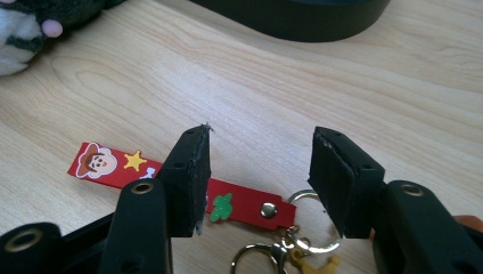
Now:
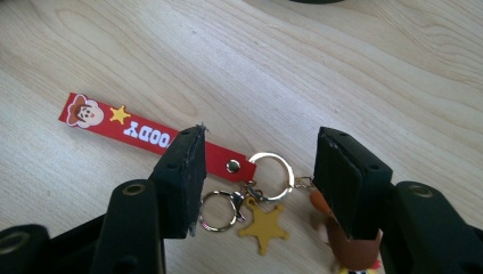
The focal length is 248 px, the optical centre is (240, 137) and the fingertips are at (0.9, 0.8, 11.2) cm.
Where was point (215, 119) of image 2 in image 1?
[241, 160]
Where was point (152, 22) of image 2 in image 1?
[167, 73]
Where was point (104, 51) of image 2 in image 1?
[120, 104]
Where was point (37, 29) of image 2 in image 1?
[56, 90]
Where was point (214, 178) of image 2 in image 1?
[247, 229]
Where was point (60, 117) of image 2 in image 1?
[70, 169]
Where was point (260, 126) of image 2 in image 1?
[292, 162]
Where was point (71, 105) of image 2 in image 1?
[82, 155]
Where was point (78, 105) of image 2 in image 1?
[89, 154]
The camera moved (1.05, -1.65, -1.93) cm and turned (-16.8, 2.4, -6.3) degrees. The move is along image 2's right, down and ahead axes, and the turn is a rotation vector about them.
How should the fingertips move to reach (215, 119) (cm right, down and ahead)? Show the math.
Match in image 1: (241, 160)
Lens distortion: small
Without the rotation = (241, 160) rotated by (16.8, -2.4, 6.3) degrees = (232, 86)
Shift in y = 86 - 119 = -33 px
Pixels from centre = 86 - 137 = -51 px
Depth = (focal length * move down - pixels from centre * move ahead) / shift = (248 * (-1.65) - (-51) * (-1.93)) / (-33) = (-409.2 - 98.43) / (-33) = -507.63 / (-33) = 15.4 cm
Right of the camera = (x - centre x) * depth / focal length = (215 - 240) * 15.4 / 248 = -1.6 cm
Down from the camera = (y - centre y) * depth / focal length = (119 - 137) * 15.4 / 248 = -1.1 cm
Offset = (right, down, depth) - fingertips = (-1.6, -1.1, 15.4) - (0.9, 0.8, 11.2) = (-2.5, -1.9, 4.2) cm
Between the fingers? no
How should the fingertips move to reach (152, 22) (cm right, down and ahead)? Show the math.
Match in image 1: (167, 73)
Lens distortion: small
Without the rotation = (167, 73) rotated by (16.8, -2.4, 6.3) degrees = (157, -25)
Shift in y = -25 - 22 = -47 px
Pixels from centre = -25 - 137 = -162 px
Depth = (focal length * move down - pixels from centre * move ahead) / shift = (248 * (-1.65) - (-162) * (-1.93)) / (-47) = (-409.2 - 312.66) / (-47) = -721.86 / (-47) = 15.4 cm
Right of the camera = (x - centre x) * depth / focal length = (152 - 240) * 15.4 / 248 = -5.5 cm
Down from the camera = (y - centre y) * depth / focal length = (22 - 137) * 15.4 / 248 = -7.1 cm
Offset = (right, down, depth) - fingertips = (-5.5, -7.1, 15.4) - (0.9, 0.8, 11.2) = (-6.4, -7.9, 4.2) cm
Between the fingers? no
